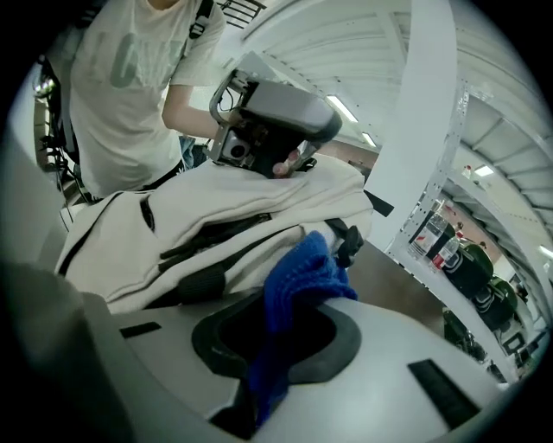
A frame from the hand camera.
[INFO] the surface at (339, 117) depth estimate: 0.071 m
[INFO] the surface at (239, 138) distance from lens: 0.136 m
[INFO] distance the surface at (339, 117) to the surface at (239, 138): 0.113 m
